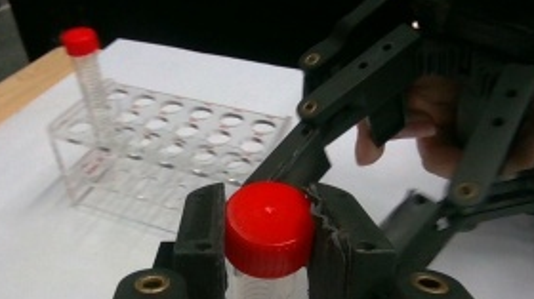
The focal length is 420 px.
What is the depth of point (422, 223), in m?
0.117
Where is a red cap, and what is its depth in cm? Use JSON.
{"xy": [269, 223], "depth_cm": 8.3}
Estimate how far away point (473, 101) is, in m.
0.158
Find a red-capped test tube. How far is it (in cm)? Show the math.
Location: (79, 39)
Edge pixels: (76, 27), (112, 141)
Size in the image = sqrt((112 - 76)**2 + (141 - 27)**2) = 120 px
Real size ~ 7.7 cm
Distance from the camera = focal length * real size / size in the image = 420 * 7.7 / 120 = 26.9 cm
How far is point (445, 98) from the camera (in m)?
0.179
